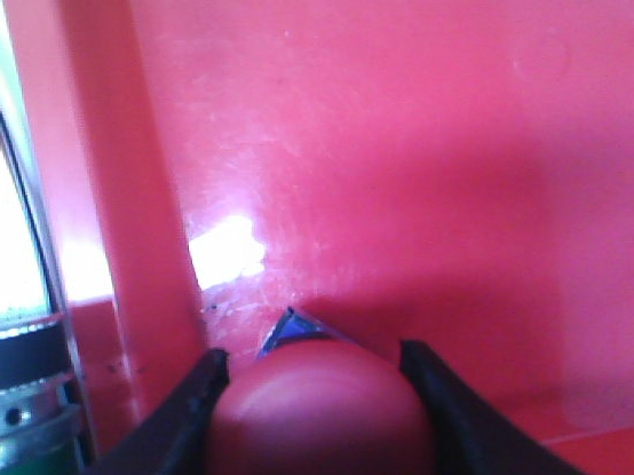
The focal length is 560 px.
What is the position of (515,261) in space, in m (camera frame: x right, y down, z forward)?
(0.057, 0.007, 0.165)

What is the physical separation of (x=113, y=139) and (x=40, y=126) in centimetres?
1.8

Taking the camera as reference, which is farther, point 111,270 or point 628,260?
point 628,260

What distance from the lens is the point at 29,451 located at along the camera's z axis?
10.5 centimetres

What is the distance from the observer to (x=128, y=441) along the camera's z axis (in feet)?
0.267

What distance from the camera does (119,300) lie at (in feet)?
0.450

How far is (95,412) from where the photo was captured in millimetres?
132

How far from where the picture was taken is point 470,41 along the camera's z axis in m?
0.166

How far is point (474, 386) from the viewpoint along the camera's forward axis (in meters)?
0.164

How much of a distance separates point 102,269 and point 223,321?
0.136 ft

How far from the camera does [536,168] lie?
0.542 feet

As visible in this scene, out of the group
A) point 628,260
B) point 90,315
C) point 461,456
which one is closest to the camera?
point 461,456

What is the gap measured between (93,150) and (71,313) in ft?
0.131

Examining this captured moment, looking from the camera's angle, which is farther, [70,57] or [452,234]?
[452,234]

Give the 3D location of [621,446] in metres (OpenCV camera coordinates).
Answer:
(0.084, 0.058, 0.158)

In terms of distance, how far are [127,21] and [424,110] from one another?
3.52 inches

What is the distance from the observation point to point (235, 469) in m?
0.081

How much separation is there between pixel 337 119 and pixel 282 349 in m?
0.092

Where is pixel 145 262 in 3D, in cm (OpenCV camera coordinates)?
(-4.5, 0.7, 14.9)

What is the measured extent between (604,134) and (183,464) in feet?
0.482

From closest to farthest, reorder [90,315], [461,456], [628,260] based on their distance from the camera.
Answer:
[461,456], [90,315], [628,260]

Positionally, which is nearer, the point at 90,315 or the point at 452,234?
the point at 90,315

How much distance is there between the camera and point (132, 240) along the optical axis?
146 mm
